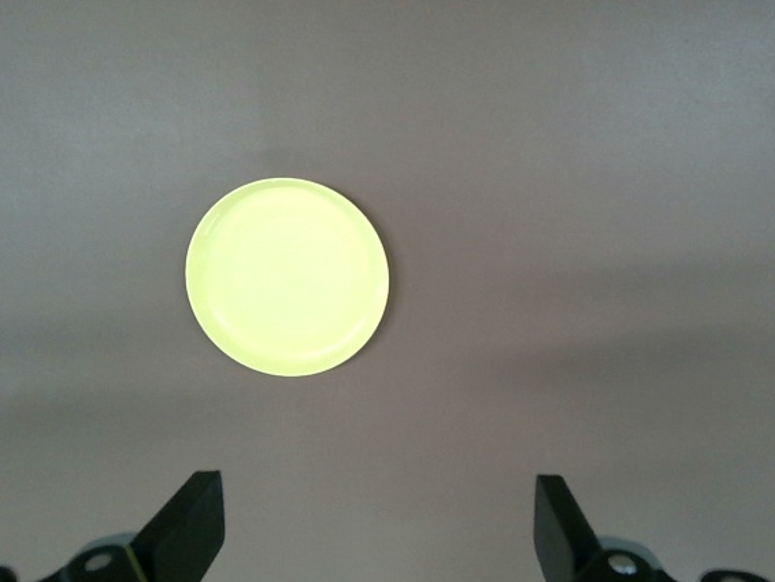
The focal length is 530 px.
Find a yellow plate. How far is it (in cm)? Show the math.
Pixel: (286, 269)
Endpoints: (186, 277), (388, 277)
Apparent span = 388 − 186 = 202 px
Actual span ≈ 18.6 cm
Distance = focal length × actual span ÷ apparent span = 530 × 18.6 ÷ 202 = 48.8 cm
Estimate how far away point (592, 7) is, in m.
0.464
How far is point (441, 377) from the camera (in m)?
0.529
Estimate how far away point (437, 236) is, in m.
0.501
